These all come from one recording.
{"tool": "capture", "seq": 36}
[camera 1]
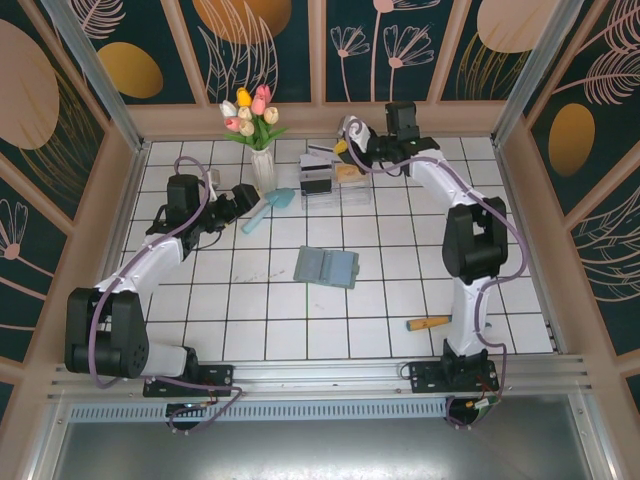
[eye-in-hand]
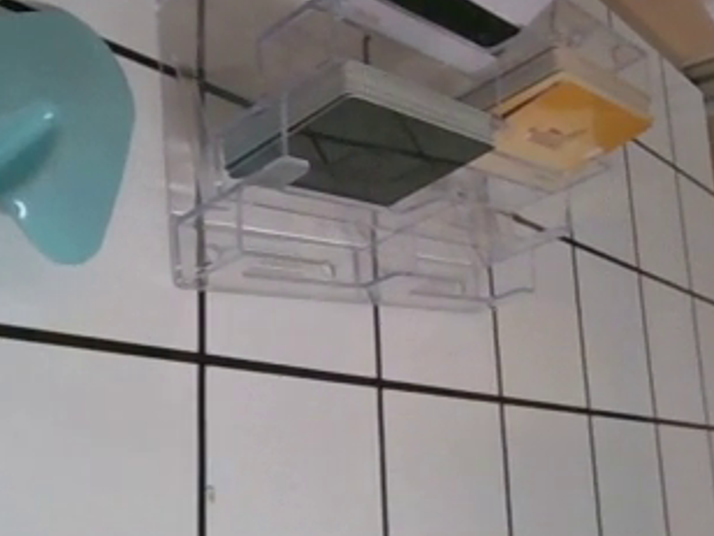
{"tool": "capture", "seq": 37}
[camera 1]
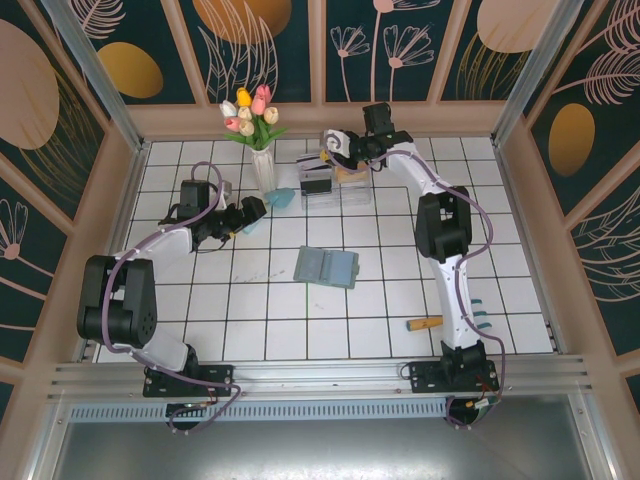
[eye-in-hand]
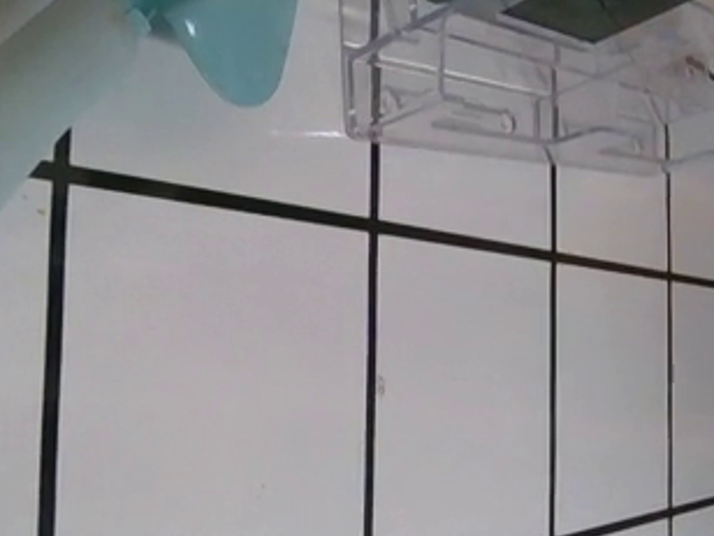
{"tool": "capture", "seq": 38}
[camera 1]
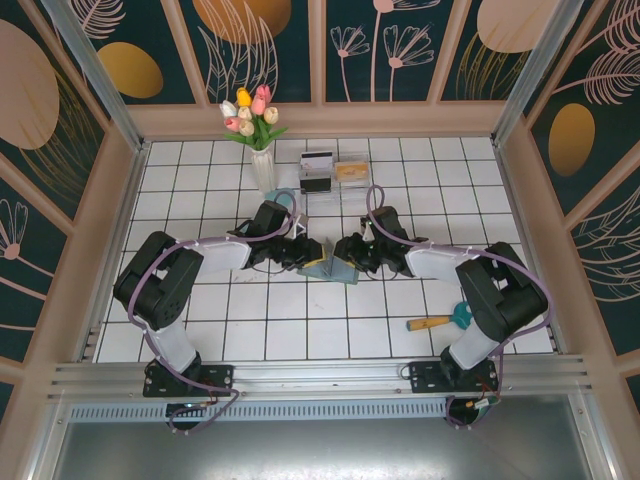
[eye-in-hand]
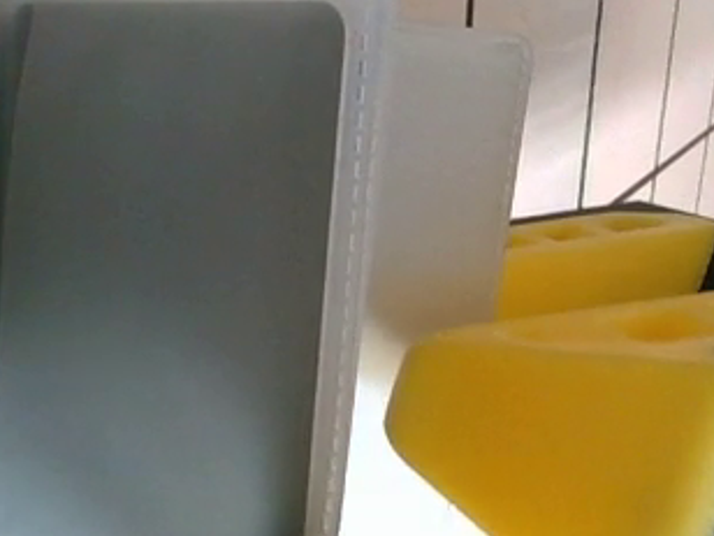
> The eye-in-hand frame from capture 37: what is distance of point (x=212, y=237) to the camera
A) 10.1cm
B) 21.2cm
B
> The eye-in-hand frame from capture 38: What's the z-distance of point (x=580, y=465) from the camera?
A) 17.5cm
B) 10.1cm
B
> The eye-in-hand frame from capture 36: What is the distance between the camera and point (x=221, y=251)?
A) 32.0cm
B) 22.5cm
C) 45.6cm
A
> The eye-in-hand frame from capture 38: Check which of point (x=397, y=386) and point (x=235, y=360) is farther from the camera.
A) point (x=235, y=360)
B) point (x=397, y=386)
B
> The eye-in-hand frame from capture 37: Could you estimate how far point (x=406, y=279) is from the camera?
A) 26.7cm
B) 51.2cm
A
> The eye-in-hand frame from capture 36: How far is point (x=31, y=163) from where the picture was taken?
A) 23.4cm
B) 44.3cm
A
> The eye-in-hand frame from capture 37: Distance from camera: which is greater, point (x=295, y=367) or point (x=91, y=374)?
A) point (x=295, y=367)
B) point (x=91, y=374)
A
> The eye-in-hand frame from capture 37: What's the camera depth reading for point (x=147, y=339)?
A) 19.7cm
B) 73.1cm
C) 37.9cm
A
